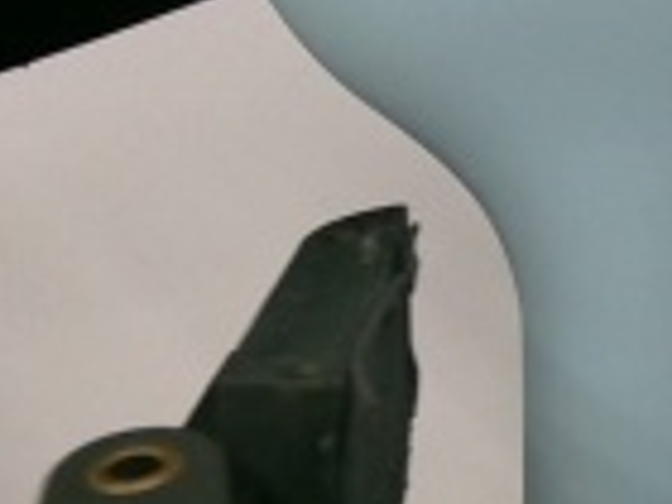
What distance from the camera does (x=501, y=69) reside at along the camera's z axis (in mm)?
95

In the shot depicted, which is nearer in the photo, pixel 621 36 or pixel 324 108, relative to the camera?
pixel 621 36

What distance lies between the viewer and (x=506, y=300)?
14.11 inches

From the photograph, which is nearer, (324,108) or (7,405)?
(7,405)

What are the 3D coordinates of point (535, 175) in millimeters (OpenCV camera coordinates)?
(19, -7, 98)

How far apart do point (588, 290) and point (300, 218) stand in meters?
0.310

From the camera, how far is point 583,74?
0.305 ft

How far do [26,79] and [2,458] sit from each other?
224mm

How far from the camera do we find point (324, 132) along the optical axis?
0.449 meters

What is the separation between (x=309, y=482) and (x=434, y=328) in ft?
0.919

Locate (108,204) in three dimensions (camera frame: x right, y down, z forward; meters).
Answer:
(-0.085, -0.019, 0.427)

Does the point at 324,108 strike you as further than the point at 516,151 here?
Yes

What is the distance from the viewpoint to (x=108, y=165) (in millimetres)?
446

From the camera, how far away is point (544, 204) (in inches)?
3.90

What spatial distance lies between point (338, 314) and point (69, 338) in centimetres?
30.2

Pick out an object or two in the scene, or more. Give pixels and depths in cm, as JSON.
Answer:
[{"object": "handle", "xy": [640, 444], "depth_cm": 9.6}]

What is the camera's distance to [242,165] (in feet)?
1.428

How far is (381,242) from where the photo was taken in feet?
0.316
